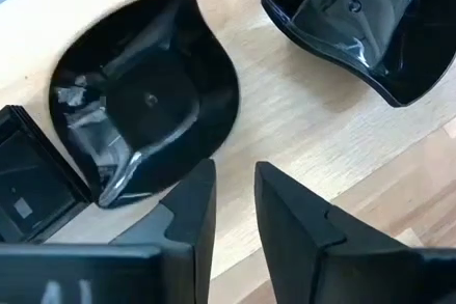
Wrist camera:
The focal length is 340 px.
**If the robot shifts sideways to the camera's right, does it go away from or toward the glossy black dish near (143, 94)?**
away from

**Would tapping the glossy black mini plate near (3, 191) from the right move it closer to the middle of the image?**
no

